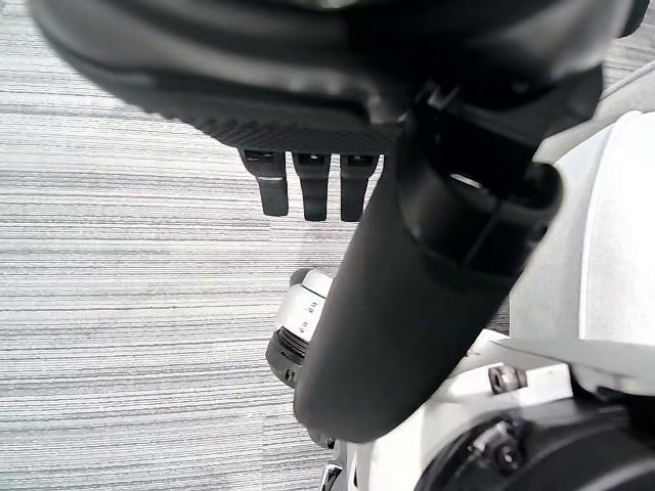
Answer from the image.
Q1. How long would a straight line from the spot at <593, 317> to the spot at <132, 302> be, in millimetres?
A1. 761 mm

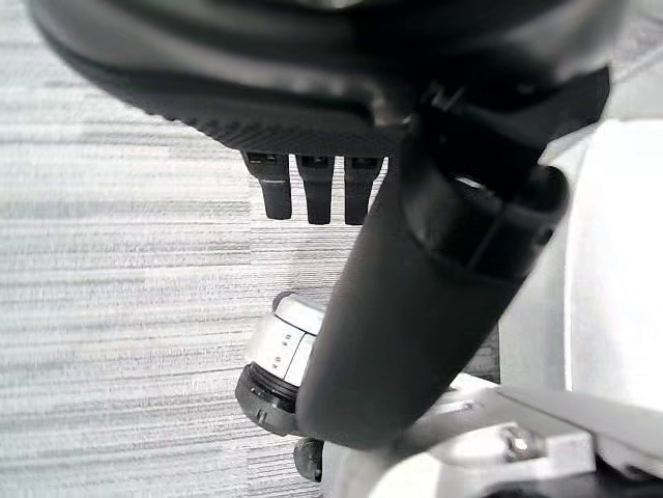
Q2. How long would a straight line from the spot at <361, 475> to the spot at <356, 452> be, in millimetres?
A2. 8 mm

